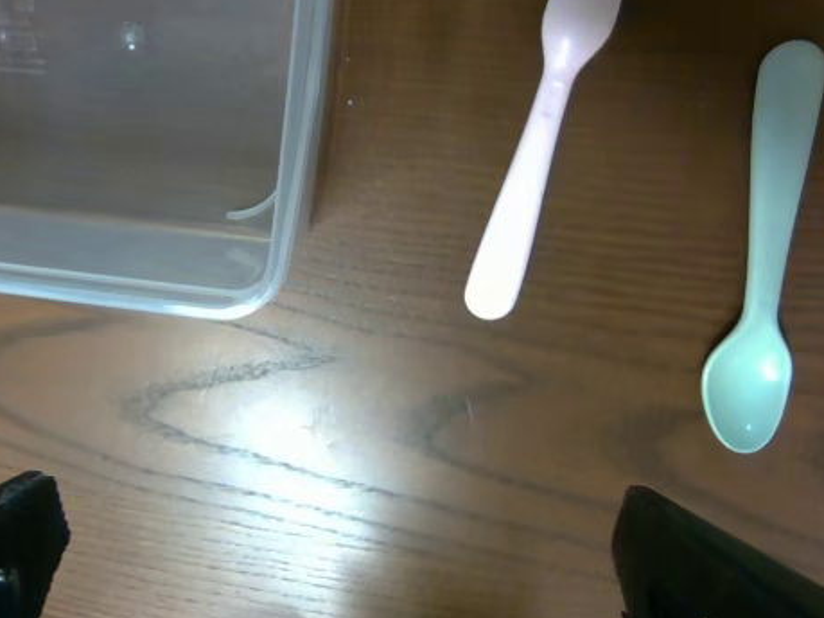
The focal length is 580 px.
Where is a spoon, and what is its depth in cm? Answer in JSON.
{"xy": [749, 370], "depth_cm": 23.6}
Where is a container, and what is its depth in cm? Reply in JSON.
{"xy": [35, 144], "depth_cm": 26.6}
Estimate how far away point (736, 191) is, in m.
0.229
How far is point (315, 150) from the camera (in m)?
0.250
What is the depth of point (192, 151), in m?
0.256
